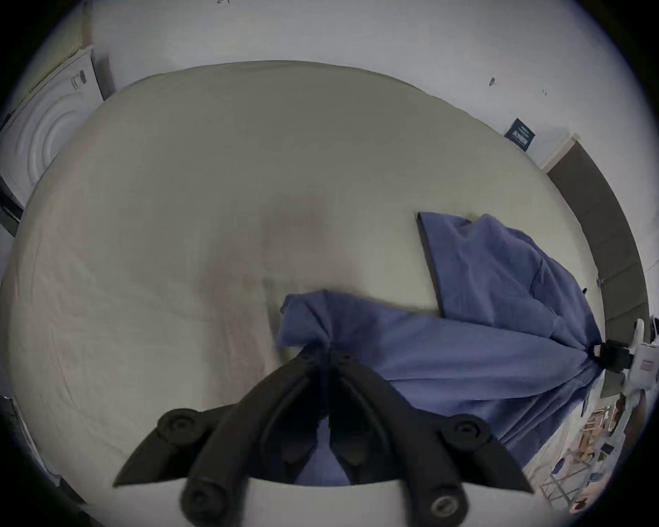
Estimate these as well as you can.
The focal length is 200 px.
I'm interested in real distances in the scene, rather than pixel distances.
(1) How far apart, point to point, are the spot at pixel (156, 275) and the spot at pixel (328, 96)?
Solution: 15 inches
(2) Guess how far the spot at pixel (294, 86) is from the lens.
Solution: 12 inches
(3) I'm trying to tell which is farther from the camera, the spot at pixel (415, 132) or the spot at pixel (218, 240).
Solution: the spot at pixel (415, 132)
(4) Say the depth of the spot at pixel (226, 322).
Solution: 5 inches
